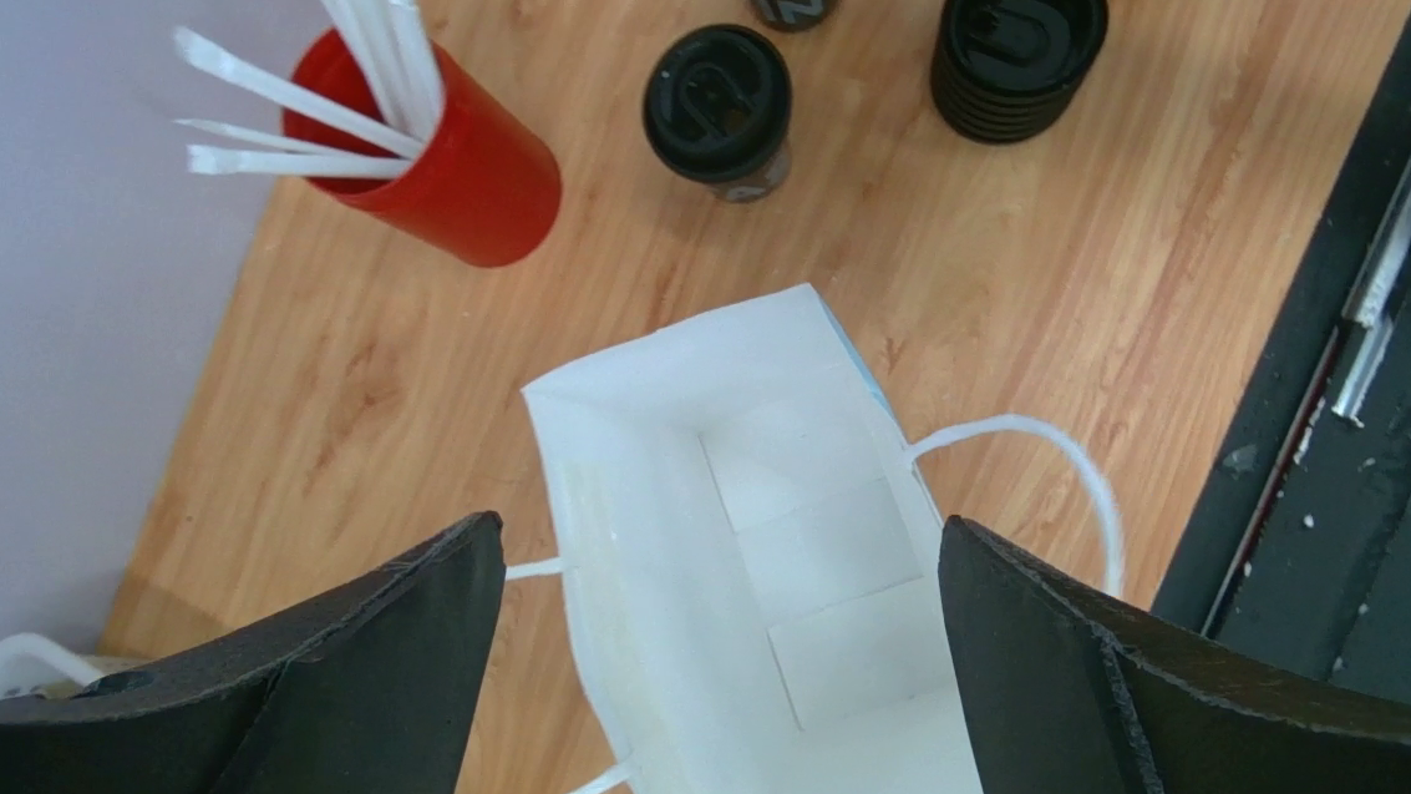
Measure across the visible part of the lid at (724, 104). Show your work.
True size: about 8.3 cm
Endpoints: (644, 104), (791, 104)
Apparent size = 791 - 644 = 147 px
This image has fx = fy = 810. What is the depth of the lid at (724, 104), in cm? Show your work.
Depth = focal length * true size / apparent size = 810 * 8.3 / 147 = 45.7 cm
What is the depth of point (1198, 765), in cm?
6.7
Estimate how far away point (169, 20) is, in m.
0.517
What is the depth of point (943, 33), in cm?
46.1
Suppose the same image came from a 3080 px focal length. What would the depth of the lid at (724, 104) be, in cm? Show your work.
Depth = focal length * true size / apparent size = 3080 * 8.3 / 147 = 173.9 cm
